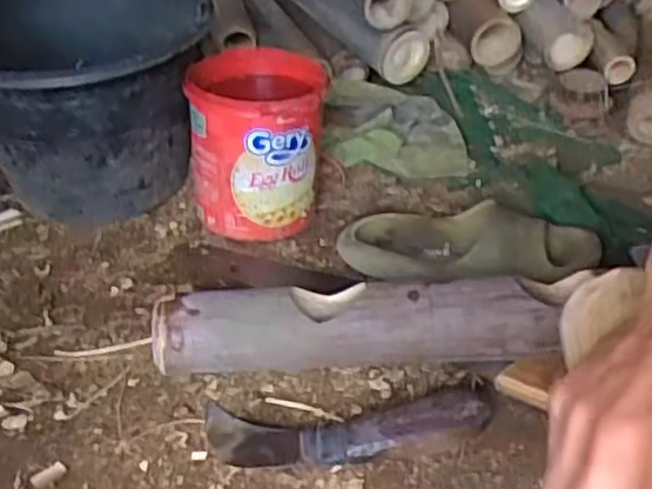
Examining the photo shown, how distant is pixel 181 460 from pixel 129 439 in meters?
0.047

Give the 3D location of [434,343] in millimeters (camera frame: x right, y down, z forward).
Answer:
(85, 78, 628)

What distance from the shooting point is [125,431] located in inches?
24.37

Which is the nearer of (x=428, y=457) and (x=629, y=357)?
(x=629, y=357)

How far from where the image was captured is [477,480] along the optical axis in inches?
23.28

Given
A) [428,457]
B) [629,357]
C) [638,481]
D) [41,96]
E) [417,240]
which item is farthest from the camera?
[417,240]

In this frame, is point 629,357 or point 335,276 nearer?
point 629,357

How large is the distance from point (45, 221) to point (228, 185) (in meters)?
0.213

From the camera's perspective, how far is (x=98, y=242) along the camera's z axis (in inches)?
31.61

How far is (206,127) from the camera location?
750 millimetres

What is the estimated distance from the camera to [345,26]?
102.1 cm

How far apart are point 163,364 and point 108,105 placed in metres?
0.252

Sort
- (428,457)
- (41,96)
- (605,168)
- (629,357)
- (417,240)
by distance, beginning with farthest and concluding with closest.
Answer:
(605,168), (417,240), (41,96), (428,457), (629,357)

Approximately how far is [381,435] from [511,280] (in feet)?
0.538

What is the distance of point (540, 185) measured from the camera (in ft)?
2.930

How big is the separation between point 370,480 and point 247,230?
309mm

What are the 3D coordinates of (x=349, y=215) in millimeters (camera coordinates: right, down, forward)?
(25, -31, 865)

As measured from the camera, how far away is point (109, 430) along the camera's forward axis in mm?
619

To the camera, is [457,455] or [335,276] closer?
[457,455]

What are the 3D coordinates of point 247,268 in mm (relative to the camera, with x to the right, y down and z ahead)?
(-77, 24, 777)

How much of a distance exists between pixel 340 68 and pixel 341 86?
0.120ft

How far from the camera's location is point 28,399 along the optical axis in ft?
2.114

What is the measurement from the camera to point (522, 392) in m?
0.644
